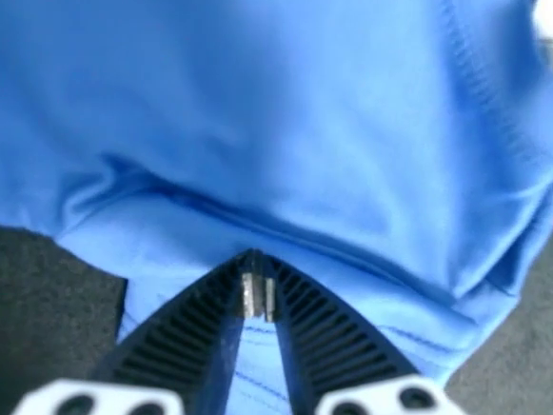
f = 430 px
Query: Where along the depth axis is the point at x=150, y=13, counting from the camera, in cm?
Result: 12.8 centimetres
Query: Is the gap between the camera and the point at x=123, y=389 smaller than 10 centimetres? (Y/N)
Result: Y
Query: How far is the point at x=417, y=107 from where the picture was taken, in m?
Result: 0.136 metres
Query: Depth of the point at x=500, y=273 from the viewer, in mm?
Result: 146 millimetres
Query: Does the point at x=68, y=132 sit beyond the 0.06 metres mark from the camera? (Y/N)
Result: Y
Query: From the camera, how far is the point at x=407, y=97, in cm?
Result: 13.5 centimetres
